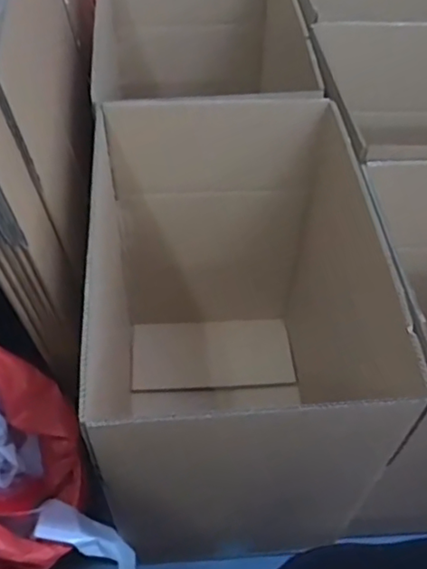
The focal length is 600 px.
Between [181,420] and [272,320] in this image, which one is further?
[272,320]

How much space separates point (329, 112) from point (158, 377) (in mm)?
641

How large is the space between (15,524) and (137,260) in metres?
0.544

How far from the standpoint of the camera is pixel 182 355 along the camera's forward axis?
129.3cm

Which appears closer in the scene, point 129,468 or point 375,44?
point 129,468

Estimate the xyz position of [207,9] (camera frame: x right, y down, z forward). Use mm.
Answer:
(-14, -638, 1424)

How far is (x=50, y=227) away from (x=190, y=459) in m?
0.385

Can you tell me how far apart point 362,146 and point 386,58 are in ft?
1.967

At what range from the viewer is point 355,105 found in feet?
4.956

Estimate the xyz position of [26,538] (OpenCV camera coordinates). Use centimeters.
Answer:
(-27.5, 37.4, 85.1)

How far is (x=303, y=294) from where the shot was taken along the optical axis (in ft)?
4.085

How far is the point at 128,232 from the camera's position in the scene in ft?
3.718

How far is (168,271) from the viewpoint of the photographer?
1.241 meters

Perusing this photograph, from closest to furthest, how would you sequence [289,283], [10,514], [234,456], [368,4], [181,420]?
[181,420], [234,456], [10,514], [289,283], [368,4]

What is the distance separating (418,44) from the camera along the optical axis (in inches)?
50.92

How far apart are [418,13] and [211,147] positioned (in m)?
0.946

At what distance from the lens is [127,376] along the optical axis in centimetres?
127.7

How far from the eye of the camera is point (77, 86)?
3.646ft

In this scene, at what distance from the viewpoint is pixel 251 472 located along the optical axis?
2.455ft

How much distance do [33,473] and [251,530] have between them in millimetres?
376

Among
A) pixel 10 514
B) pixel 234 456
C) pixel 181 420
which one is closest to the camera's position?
pixel 181 420

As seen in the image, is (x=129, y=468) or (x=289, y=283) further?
(x=289, y=283)

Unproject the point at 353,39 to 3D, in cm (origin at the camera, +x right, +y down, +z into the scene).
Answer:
(31.5, -55.1, 138.4)
